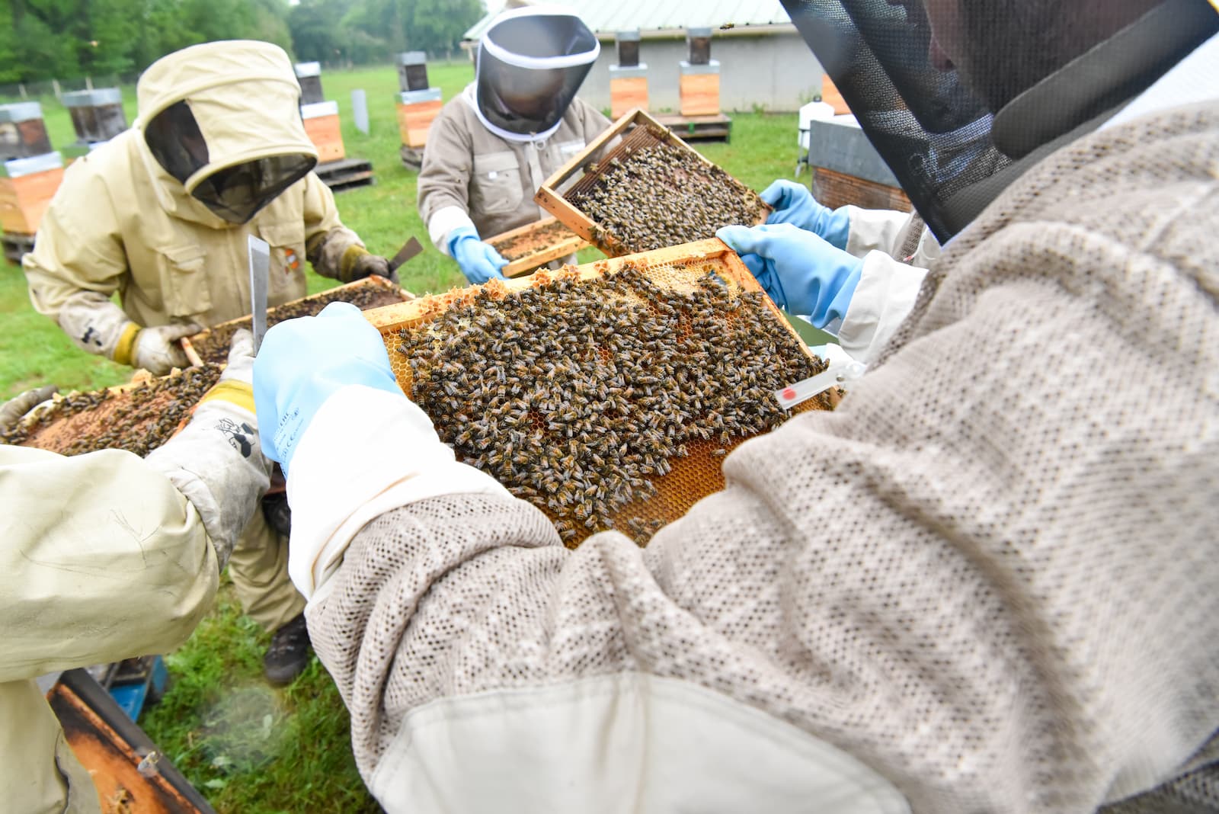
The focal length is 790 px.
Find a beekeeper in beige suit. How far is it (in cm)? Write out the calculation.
Location: (199, 246)
Edges: (180, 51), (277, 680)
Apparent span = sqrt((277 - 180)^2 + (680 - 51)^2) = 636 px
Actual span ≈ 163.3 cm
Distance from the camera = focal length * actual span / apparent span = 790 * 163.3 / 636 = 202.8 cm
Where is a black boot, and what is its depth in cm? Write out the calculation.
Location: (286, 652)
Edges: (274, 683), (302, 613)
Apparent span = sqrt((302 - 274)^2 + (683 - 613)^2) = 75 px
Actual span ≈ 19.0 cm
Distance from the camera = focal length * actual span / apparent span = 790 * 19.0 / 75 = 200.1 cm
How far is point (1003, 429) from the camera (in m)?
0.638
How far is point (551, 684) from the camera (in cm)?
70.0
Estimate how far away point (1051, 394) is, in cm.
63.0
